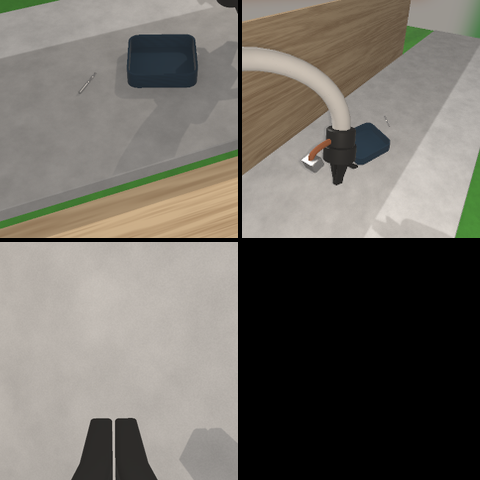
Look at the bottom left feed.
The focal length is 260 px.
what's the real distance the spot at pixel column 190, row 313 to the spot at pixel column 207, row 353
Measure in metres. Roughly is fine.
About 0.02 metres, straight-line.
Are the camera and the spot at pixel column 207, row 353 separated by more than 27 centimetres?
Nope
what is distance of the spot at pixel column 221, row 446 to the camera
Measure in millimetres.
Its depth is about 144 millimetres.
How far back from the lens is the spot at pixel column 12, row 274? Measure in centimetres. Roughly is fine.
Depth: 17 centimetres.
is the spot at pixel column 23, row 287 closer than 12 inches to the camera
Yep
